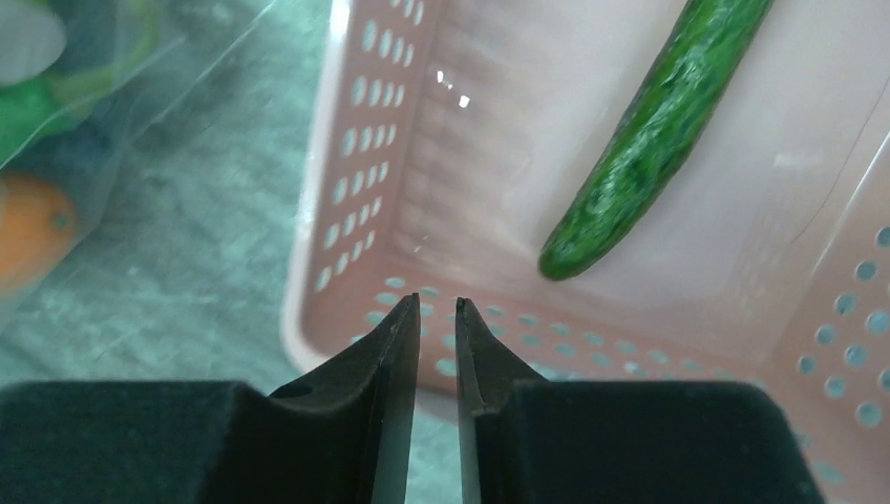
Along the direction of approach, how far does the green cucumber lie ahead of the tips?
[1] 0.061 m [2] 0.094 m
1
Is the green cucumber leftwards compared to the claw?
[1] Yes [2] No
2
